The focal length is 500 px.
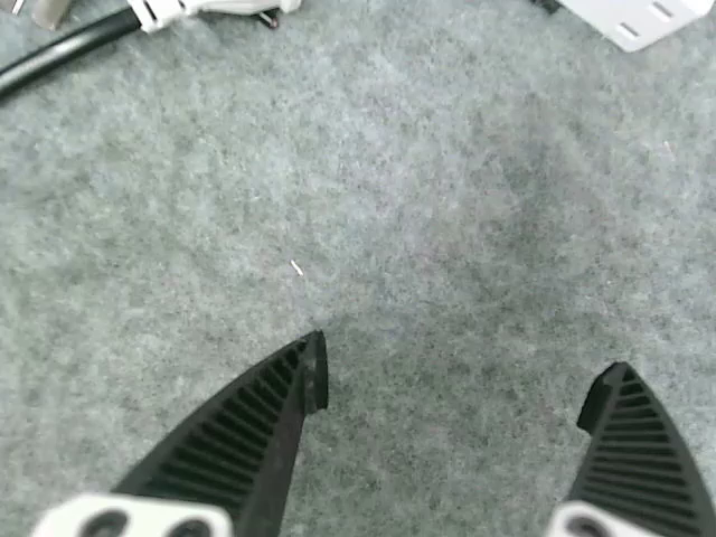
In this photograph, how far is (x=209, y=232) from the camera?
129 mm

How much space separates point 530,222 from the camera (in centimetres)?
15.0

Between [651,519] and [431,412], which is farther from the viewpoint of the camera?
[431,412]

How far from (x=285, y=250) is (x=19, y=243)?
0.203 ft

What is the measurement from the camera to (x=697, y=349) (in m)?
0.163

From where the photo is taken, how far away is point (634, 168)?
0.159m

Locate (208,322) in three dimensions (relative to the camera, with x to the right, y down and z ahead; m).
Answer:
(-0.041, 0.014, 0.128)

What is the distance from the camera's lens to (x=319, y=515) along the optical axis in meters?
0.133

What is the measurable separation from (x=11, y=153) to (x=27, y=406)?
6.0 cm

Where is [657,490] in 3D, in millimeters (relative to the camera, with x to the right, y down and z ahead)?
(44, 34, 77)

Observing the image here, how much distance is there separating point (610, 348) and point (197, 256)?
4.86 inches

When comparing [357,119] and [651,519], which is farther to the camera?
[357,119]

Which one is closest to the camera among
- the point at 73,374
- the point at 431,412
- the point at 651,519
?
the point at 651,519

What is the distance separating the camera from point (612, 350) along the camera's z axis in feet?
0.509

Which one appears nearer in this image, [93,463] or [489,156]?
[93,463]

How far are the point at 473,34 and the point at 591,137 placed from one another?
1.87 inches

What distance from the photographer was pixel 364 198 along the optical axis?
139 millimetres

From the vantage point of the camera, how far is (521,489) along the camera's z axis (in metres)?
0.147

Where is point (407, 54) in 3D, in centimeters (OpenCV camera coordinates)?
(1.1, -6.0, 14.2)

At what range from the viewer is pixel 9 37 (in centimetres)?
12.0

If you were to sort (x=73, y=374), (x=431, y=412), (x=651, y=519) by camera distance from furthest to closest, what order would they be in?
(x=431, y=412), (x=73, y=374), (x=651, y=519)

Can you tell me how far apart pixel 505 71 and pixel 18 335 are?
5.76 inches
